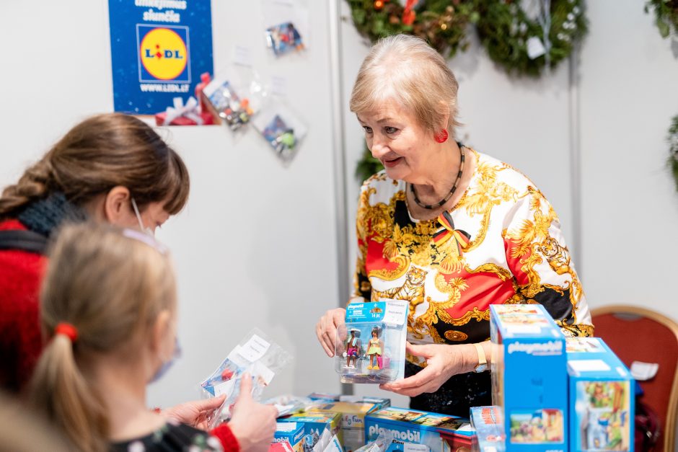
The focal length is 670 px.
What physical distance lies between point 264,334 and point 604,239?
80.5 inches

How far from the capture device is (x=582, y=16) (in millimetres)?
3195

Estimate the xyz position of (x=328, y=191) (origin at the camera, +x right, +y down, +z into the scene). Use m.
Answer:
(-0.05, -0.15, 2.90)

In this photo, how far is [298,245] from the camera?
9.34ft

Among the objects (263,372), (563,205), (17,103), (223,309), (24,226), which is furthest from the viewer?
(563,205)

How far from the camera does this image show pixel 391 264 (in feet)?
6.68

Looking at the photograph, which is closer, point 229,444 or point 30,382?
point 30,382

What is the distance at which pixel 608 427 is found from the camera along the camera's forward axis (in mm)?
1268

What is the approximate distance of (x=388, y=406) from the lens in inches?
77.7

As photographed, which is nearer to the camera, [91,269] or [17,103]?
[91,269]

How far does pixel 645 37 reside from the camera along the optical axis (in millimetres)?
2920

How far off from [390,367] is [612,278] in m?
1.91

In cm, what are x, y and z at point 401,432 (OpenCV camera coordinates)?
(16, 54, 174)

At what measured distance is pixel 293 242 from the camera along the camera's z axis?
2.84 m

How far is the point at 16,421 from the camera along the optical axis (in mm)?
1103

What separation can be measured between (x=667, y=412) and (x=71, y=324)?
2.38 meters

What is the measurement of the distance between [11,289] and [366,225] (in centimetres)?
119

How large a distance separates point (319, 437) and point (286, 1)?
1.73m

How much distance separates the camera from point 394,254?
2.04 metres

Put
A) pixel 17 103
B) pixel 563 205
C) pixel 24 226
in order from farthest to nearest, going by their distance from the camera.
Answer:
pixel 563 205, pixel 17 103, pixel 24 226

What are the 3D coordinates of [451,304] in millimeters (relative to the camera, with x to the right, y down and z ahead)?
(314, 220, 1875)

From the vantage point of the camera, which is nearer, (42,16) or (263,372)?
(263,372)

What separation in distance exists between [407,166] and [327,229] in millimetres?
1030
